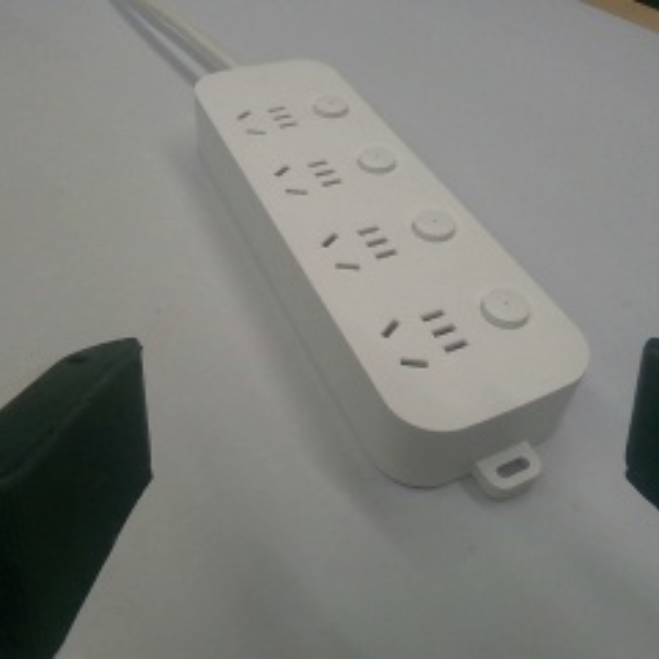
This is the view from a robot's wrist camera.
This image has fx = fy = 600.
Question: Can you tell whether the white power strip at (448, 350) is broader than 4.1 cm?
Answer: Yep

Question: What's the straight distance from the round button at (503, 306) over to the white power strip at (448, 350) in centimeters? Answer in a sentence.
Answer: The white power strip at (448, 350) lies at a distance from the round button at (503, 306) of about 2.5 cm.

